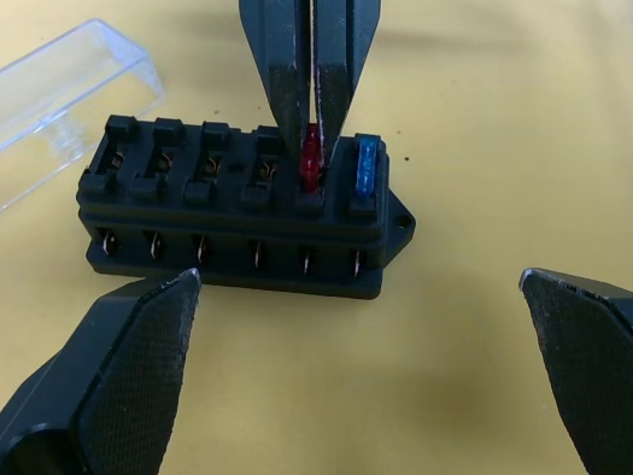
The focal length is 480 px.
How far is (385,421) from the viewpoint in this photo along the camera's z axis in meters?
0.12

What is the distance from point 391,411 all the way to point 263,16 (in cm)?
10.3

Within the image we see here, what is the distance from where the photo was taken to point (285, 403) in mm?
125

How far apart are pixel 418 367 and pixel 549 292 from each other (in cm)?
4.8

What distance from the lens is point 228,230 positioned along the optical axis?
13.4cm

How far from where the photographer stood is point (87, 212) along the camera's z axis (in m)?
0.14

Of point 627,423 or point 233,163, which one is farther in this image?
point 233,163

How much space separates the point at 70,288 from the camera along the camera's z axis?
0.15 m

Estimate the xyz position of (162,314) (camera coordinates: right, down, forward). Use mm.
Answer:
(-26, 13, 80)

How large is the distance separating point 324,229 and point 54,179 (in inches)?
4.20

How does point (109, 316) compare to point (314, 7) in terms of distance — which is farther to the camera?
point (314, 7)

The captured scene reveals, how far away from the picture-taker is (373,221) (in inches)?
5.02

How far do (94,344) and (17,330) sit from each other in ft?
0.32

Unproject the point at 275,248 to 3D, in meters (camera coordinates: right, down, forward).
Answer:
(-0.012, 0.003, 0.137)

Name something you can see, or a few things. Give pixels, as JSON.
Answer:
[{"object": "clear cover", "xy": [34, 116]}]

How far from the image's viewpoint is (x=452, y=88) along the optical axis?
194 millimetres

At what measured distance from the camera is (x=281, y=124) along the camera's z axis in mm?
124

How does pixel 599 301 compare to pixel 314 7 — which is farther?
pixel 314 7
